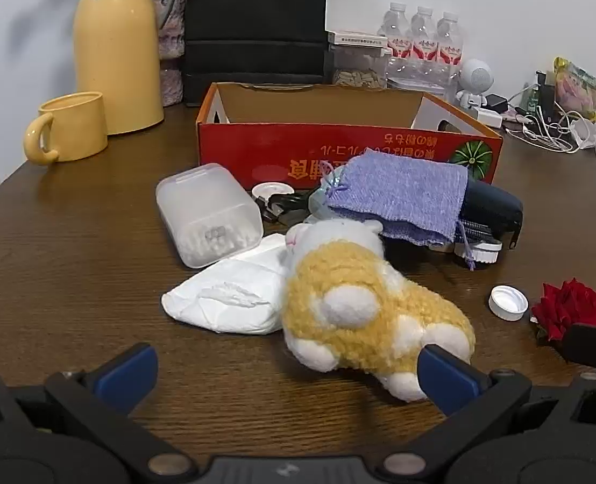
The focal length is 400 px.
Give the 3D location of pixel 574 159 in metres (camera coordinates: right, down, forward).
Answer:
(0.545, -0.166, 0.638)

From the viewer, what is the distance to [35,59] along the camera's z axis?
0.697 meters

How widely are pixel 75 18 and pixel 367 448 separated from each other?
2.109 ft

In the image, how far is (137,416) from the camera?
0.180 meters

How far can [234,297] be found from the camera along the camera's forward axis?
9.56 inches

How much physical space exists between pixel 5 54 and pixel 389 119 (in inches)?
34.16

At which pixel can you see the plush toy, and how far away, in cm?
[369,303], 17.2 cm

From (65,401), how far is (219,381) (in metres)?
0.137

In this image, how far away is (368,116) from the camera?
59.8cm

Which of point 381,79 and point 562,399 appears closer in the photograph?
point 562,399

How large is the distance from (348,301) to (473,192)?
0.175m

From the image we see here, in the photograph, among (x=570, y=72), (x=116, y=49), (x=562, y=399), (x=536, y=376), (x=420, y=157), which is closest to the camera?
(x=562, y=399)

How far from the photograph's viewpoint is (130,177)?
0.425 metres

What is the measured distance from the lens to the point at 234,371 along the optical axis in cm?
21.2

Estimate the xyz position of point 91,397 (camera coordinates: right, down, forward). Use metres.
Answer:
(-0.047, 0.035, 0.078)

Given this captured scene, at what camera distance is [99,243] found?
1.014ft

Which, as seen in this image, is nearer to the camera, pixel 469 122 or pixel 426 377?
pixel 426 377

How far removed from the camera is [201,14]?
626 millimetres
